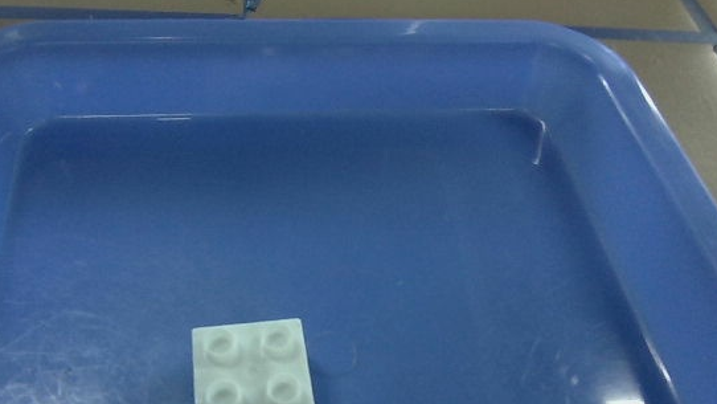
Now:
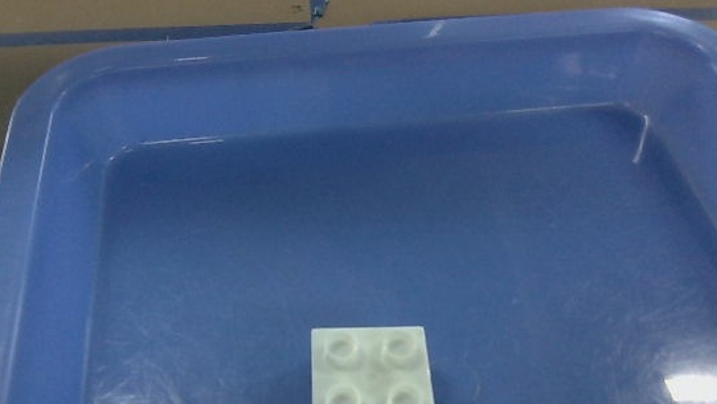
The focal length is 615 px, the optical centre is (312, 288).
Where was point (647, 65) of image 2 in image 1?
[546, 75]
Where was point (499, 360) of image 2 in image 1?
[379, 336]
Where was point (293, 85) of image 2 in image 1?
[211, 70]
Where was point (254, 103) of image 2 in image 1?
[174, 86]
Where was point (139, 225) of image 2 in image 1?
[51, 195]
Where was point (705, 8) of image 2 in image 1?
[615, 28]
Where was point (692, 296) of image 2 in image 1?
[564, 287]
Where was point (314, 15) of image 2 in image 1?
[246, 8]
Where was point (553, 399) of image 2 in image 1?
[424, 373]
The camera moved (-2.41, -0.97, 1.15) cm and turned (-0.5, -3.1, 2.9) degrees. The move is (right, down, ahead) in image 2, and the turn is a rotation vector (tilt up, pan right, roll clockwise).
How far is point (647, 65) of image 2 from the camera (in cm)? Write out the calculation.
In image 1: (546, 75)
Lens distortion: small
Corrected for the turn = (546, 75) rotated by (0.5, 3.1, -2.9) degrees = (574, 51)
Shift in x = 574 - 647 = -73 px
Pixels from centre = 574 - 312 = 262 px
Depth = (focal length × move right - pixels from centre × move ahead) / shift = (615 × (-2.41) - 262 × 1.15) / (-73) = (-1482.15 - 301.3) / (-73) = -1783.45 / (-73) = 24.4 cm
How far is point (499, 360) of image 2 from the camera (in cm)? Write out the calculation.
In image 1: (379, 336)
Lens distortion: small
Corrected for the turn = (379, 336) rotated by (0.5, 3.1, -2.9) degrees = (415, 327)
Shift in x = 415 - 499 = -84 px
Pixels from centre = 415 - 312 = 103 px
Depth = (focal length × move right - pixels from centre × move ahead) / shift = (615 × (-2.41) - 103 × 1.15) / (-84) = (-1482.15 - 118.45) / (-84) = -1600.6 / (-84) = 19.1 cm
